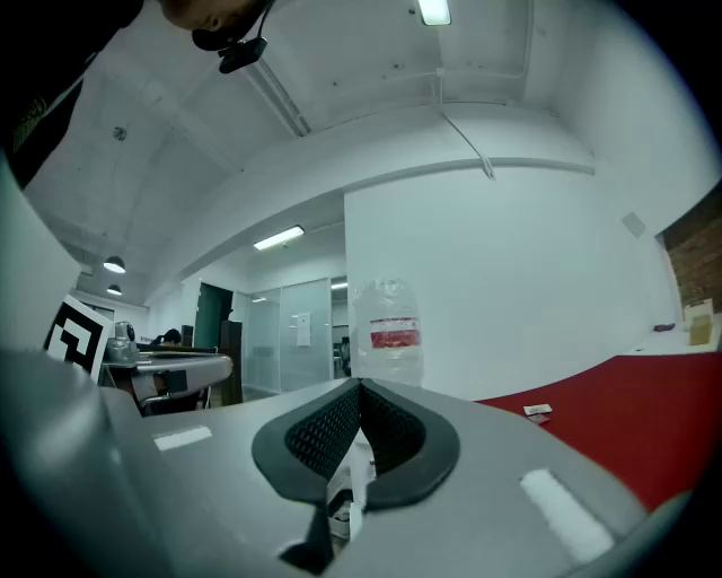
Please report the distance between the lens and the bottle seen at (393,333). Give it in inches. 21.7
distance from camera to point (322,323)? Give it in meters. 3.038
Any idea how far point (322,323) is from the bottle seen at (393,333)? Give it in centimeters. 266.8
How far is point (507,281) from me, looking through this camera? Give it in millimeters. 706
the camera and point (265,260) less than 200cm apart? no
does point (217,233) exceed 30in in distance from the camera yes
